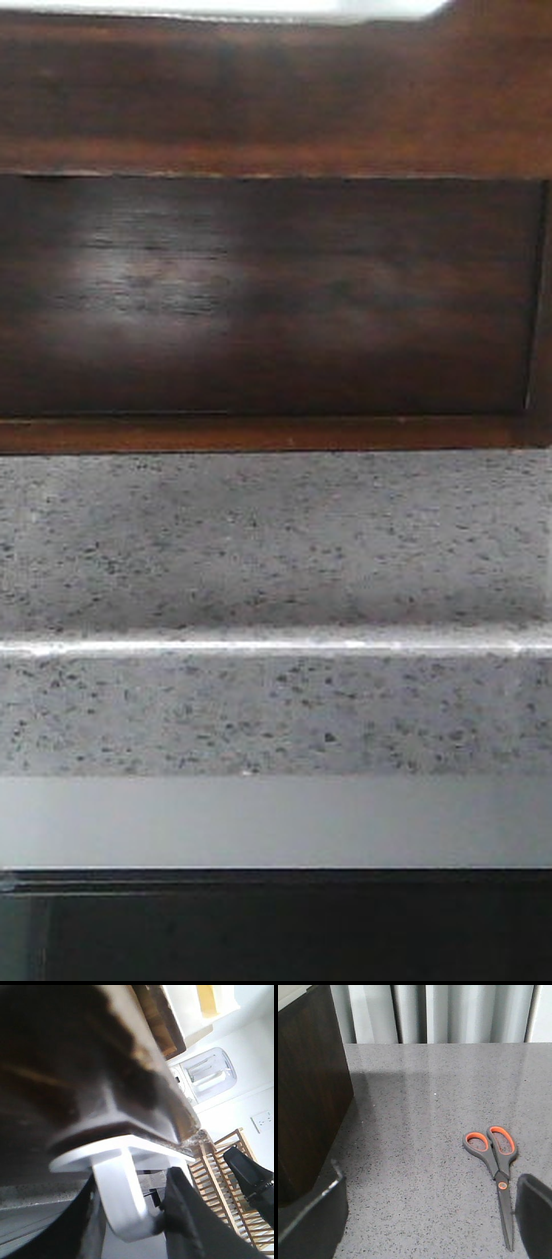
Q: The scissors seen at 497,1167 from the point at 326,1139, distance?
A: About 9.7 inches.
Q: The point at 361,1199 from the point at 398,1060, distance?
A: About 15.4 inches.
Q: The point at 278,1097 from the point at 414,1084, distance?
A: About 12.5 inches.
